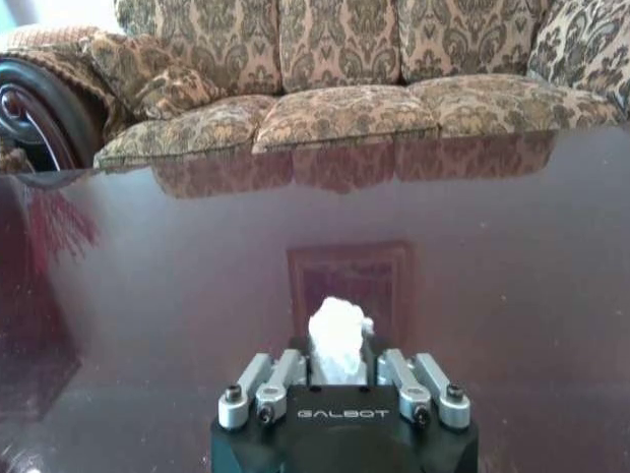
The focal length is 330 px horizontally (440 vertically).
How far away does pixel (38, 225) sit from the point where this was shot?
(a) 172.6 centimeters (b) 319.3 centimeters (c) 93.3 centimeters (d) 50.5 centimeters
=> d
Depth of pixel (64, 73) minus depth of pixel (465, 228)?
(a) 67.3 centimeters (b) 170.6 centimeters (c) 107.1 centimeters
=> a
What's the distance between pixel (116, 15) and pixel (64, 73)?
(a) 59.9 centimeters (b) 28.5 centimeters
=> a
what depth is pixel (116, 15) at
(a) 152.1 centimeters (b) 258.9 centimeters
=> a
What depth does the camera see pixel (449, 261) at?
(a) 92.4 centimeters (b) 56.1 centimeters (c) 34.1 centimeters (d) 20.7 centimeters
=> c
